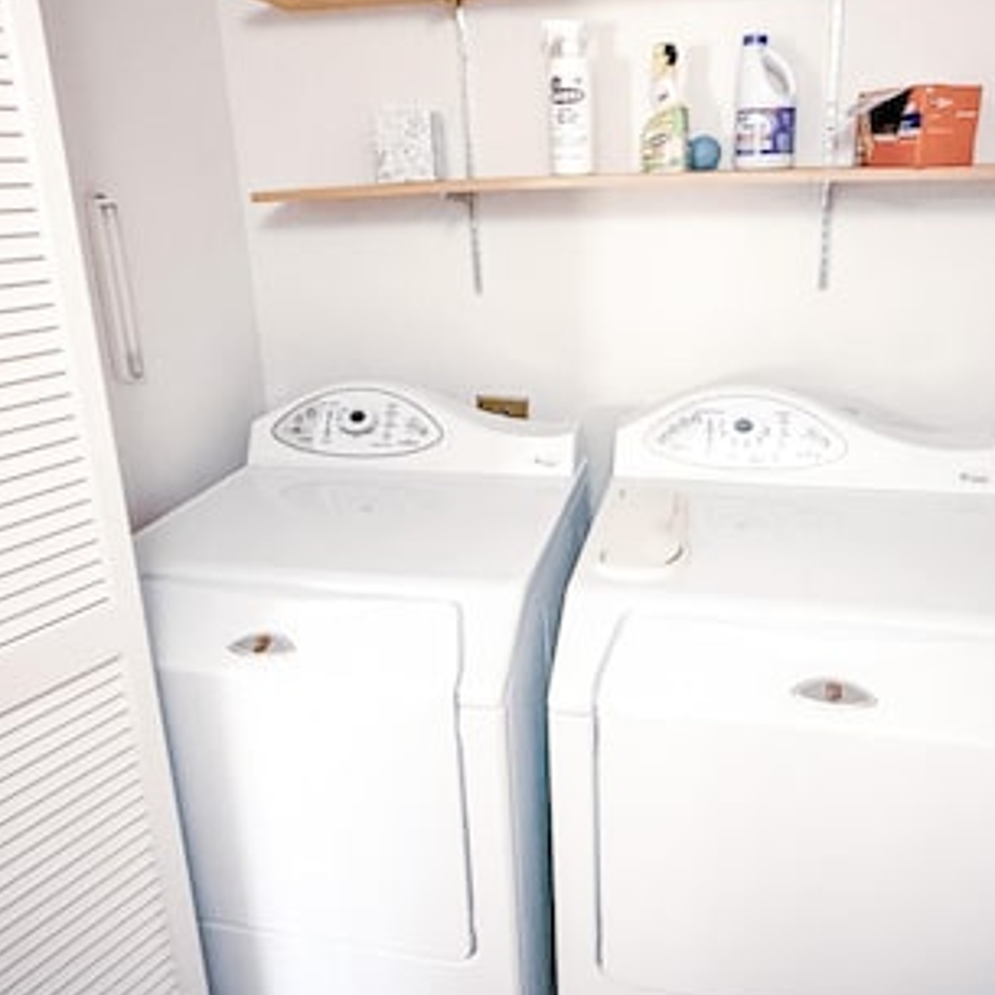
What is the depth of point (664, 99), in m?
1.76
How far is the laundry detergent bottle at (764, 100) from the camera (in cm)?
168.5
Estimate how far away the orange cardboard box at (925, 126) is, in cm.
160.2
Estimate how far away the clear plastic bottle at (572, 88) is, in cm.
175.8
